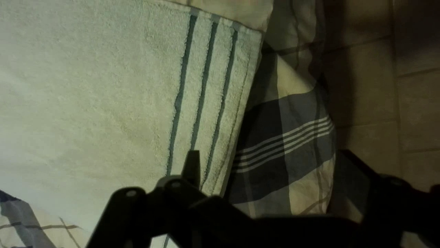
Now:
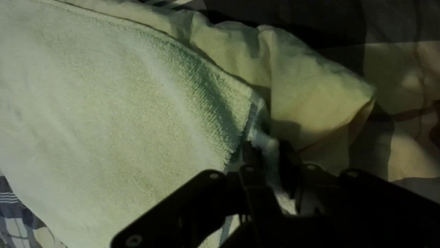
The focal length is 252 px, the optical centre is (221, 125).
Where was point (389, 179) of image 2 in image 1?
[279, 97]
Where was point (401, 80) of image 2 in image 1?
[282, 26]
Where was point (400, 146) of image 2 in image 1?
[283, 72]
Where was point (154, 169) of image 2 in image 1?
[109, 101]
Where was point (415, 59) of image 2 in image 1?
[290, 11]
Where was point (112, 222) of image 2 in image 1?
[75, 154]
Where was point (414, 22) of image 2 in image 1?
out of view
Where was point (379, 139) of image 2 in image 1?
[269, 68]
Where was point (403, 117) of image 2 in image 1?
[285, 53]
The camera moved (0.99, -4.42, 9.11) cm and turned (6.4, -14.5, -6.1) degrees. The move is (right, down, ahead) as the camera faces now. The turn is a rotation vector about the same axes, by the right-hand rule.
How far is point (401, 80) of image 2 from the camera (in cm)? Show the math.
In image 1: (282, 26)
Lens distortion: small
With the camera's turn undone = (282, 26) rotated by (-6.4, 14.5, 6.1) degrees = (362, 60)
Disparity in x = 362 - 401 = -39 px
Pixels from centre = 362 - 221 = 141 px
Depth = (focal length · move right - pixels from centre · move ahead) / disparity = (252 · 0.99 - 141 · 9.11) / (-39) = (249.48 - 1284.51) / (-39) = -1035.03 / (-39) = 26.5 cm
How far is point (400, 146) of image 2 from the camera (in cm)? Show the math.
In image 1: (283, 72)
Lens distortion: small
With the camera's turn undone = (283, 72) rotated by (-6.4, 14.5, 6.1) degrees = (359, 108)
Disparity in x = 359 - 400 = -41 px
Pixels from centre = 359 - 221 = 138 px
Depth = (focal length · move right - pixels from centre · move ahead) / disparity = (252 · 0.99 - 138 · 9.11) / (-41) = (249.48 - 1257.18) / (-41) = -1007.7 / (-41) = 24.6 cm
